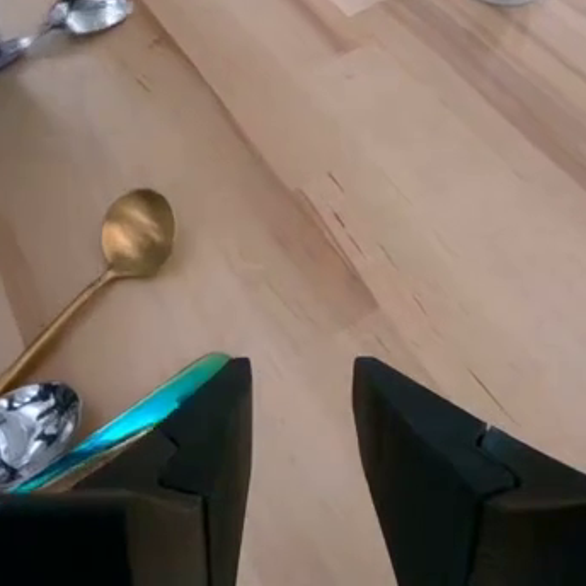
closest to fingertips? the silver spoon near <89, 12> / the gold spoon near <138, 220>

The gold spoon

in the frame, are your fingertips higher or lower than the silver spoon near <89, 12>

Lower

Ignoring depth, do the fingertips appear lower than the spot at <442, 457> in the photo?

No

